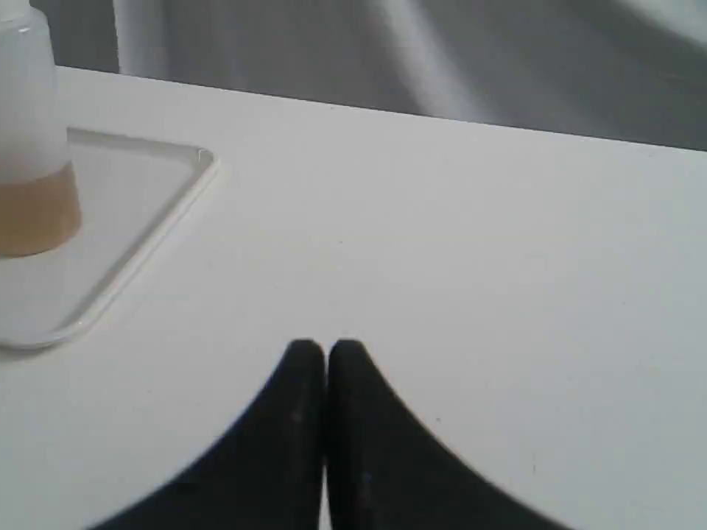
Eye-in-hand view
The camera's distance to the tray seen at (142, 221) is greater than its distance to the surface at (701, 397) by 0.08 meters.
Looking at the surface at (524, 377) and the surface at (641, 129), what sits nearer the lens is the surface at (524, 377).
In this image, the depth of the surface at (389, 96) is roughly 1.10 meters.
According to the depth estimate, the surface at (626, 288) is 0.48 meters from the camera.
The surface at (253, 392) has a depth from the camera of 0.35 meters.
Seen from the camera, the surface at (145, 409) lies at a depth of 0.33 meters.
